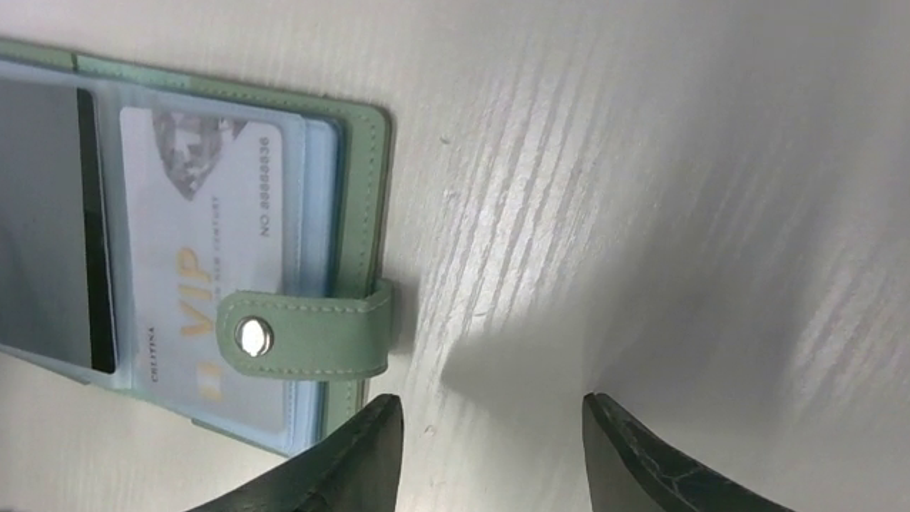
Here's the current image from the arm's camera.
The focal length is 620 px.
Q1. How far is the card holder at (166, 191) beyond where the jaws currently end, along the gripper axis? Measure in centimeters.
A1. 5.6

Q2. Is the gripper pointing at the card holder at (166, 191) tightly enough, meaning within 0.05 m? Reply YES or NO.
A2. NO.

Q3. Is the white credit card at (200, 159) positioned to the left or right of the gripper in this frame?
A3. left

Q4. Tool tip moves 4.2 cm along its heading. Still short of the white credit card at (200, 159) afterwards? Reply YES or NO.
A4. YES.

